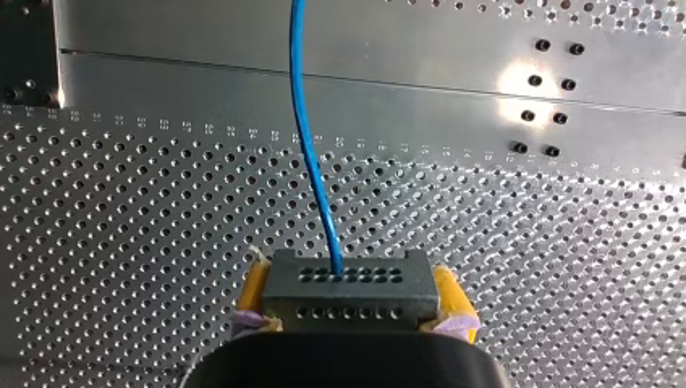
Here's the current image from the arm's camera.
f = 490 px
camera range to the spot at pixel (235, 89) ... 41.4 cm.
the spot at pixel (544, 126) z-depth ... 42.9 cm.
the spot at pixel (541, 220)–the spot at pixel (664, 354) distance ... 20.9 cm.
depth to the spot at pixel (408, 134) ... 42.9 cm.
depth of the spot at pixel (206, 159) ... 43.3 cm.
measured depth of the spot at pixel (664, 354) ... 50.4 cm.
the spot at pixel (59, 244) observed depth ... 45.0 cm.
